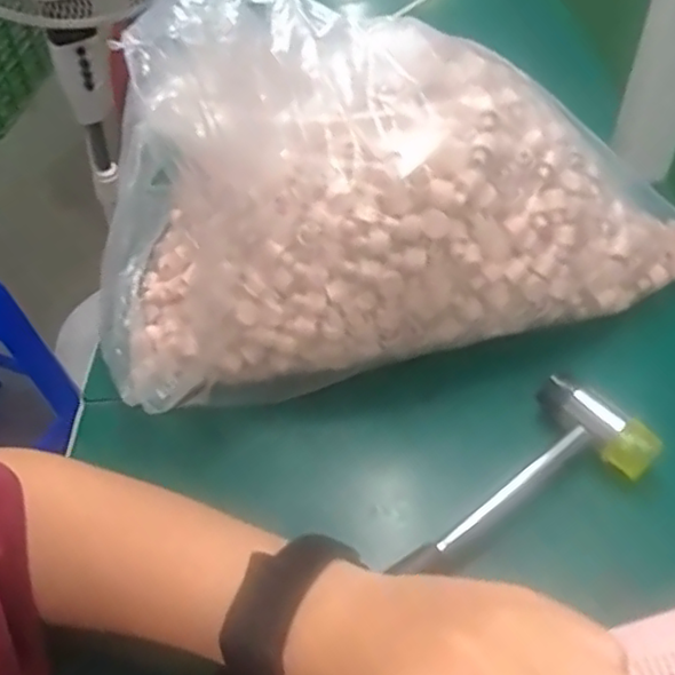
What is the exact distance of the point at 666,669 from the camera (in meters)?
0.25

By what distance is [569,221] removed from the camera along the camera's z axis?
0.45 m

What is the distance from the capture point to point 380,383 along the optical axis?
472 mm

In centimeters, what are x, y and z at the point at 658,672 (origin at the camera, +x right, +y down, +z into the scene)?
(10.8, 11.2, 24.9)

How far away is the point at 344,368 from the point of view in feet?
1.49

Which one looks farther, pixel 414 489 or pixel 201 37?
pixel 414 489

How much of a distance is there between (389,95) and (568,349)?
0.21 meters

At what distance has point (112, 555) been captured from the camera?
0.30 meters

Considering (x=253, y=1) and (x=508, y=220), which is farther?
(x=508, y=220)

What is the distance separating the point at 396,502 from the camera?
48.9 centimetres

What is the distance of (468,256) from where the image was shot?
1.360 ft

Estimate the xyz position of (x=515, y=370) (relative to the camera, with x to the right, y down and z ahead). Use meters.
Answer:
(0.117, 0.021, 0.478)

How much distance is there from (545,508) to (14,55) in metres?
2.13

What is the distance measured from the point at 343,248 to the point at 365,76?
0.10 m

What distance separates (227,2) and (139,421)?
260 millimetres

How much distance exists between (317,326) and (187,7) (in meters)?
0.19

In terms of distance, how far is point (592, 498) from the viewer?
19.61 inches

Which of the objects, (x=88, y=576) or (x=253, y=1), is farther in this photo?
(x=253, y=1)

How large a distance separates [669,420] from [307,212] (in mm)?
276

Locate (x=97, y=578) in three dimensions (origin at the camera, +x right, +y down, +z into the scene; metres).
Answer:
(-0.103, 0.103, 0.302)

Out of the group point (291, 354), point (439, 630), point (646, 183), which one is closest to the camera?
point (439, 630)

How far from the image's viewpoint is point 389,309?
423mm

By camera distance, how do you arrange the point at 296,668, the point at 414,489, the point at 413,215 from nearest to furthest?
the point at 296,668 < the point at 413,215 < the point at 414,489
